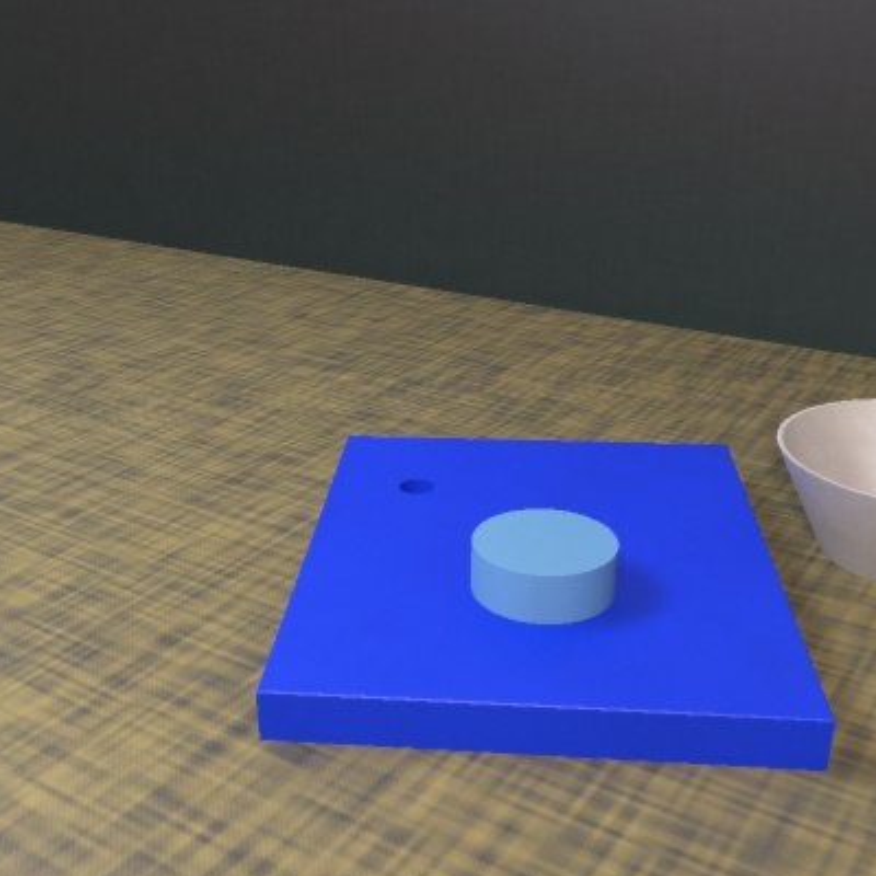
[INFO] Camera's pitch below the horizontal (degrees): 22
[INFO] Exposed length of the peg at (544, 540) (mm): 18
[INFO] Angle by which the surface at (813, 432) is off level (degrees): 64
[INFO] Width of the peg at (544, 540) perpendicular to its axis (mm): 49
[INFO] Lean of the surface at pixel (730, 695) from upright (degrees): 90
